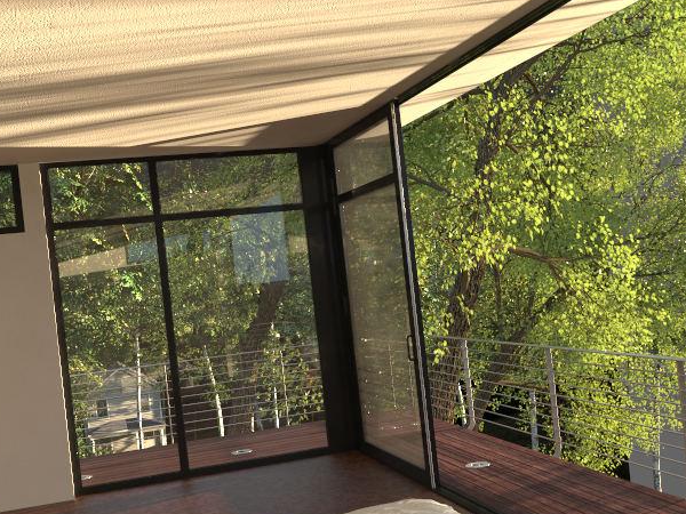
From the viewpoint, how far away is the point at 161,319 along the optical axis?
7.91 metres

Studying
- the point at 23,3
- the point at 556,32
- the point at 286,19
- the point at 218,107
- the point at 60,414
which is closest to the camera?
the point at 23,3

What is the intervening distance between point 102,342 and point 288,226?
65.8 inches

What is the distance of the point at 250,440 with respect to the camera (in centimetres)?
803

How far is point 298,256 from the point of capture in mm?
8188

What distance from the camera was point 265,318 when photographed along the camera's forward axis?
26.6ft

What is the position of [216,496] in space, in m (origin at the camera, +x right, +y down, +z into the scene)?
(-0.86, 1.65, 7.06)

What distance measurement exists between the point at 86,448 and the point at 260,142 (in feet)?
8.84

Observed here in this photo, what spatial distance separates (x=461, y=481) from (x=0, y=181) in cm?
399

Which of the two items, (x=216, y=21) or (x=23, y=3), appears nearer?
(x=23, y=3)

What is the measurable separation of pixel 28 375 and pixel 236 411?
5.08 feet

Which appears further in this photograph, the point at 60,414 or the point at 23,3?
the point at 60,414

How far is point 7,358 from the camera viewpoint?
7.52 m

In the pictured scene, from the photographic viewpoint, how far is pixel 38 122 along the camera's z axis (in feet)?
13.7

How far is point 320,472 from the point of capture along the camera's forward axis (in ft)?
24.5

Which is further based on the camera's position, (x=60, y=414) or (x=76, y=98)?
(x=60, y=414)

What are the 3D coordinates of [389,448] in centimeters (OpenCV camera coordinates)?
(33, 138, 727)

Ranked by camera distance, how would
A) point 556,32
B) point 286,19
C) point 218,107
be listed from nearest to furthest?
point 286,19 < point 218,107 < point 556,32

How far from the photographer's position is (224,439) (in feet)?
26.2

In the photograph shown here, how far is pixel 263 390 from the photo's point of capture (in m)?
8.07

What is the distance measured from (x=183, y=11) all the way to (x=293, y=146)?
16.7 ft

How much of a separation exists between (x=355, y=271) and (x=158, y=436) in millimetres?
1963

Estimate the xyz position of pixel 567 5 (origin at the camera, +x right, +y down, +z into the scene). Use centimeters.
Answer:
(101, -113, 446)
